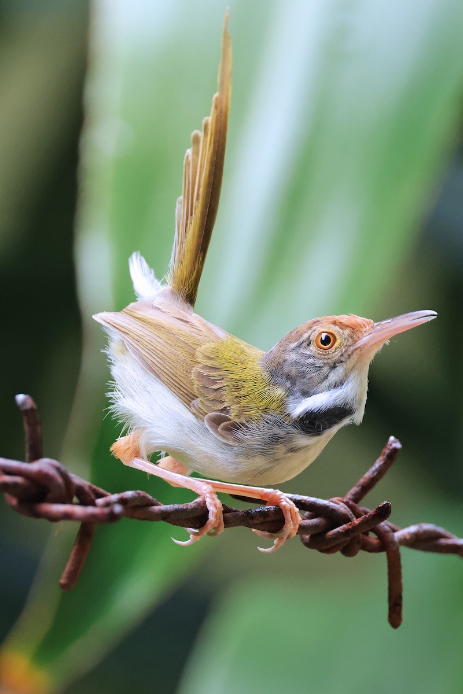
Seen from the camera, the bird @ (222, 371) lies at a depth of sixteen centimetres.
